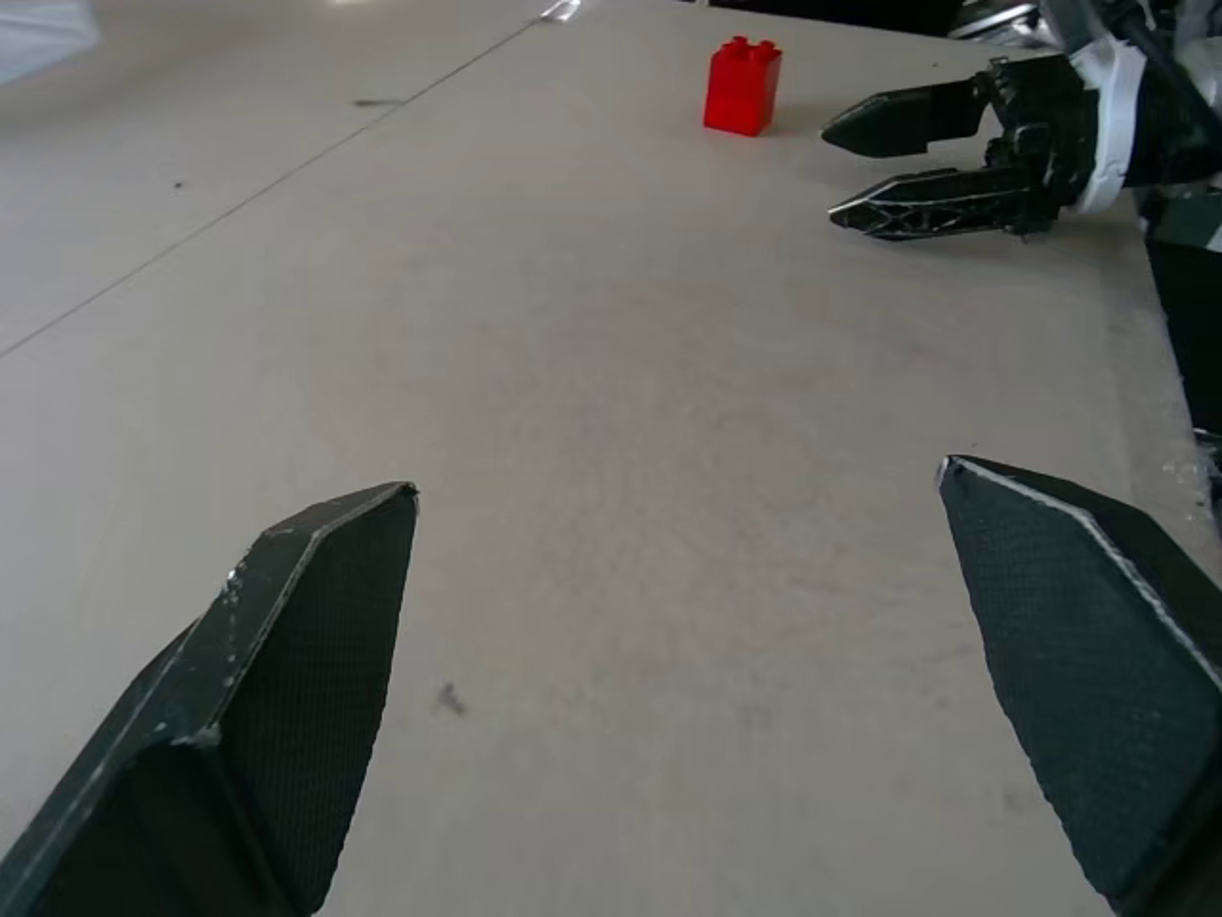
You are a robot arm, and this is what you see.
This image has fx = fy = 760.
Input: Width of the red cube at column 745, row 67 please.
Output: About 1.5 inches
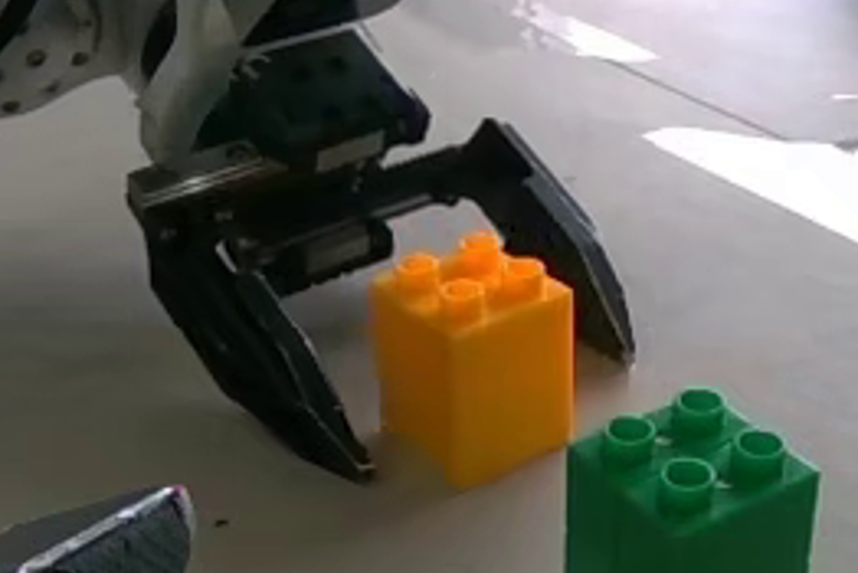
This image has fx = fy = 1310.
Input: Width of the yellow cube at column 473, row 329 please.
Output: About 1.7 inches
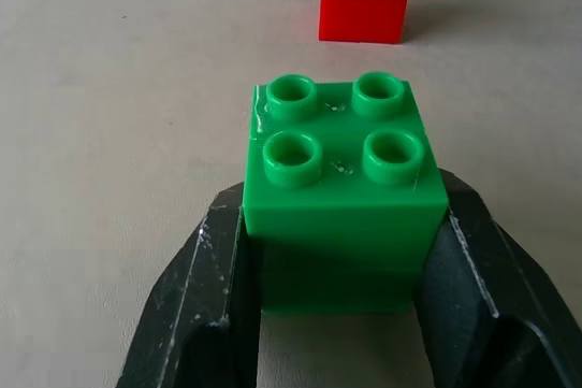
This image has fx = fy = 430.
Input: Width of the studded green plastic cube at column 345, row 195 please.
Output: About 1.3 inches
